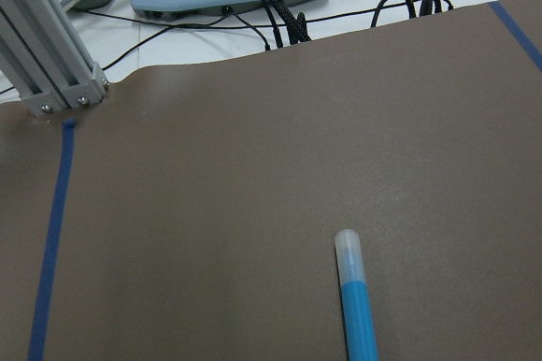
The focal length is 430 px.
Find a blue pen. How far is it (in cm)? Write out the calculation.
Pixel: (363, 359)
Opposite edges: (346, 332), (372, 328)
Size in pixels = √((372 − 346)² + (332 − 328)²) = 26 px
Real size ≈ 1.5 cm
Distance from the camera = focal length × real size ÷ size in pixels = 430 × 1.5 ÷ 26 = 24.8 cm
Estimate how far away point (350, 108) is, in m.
0.35
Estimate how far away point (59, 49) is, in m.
0.34
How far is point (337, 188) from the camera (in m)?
0.31
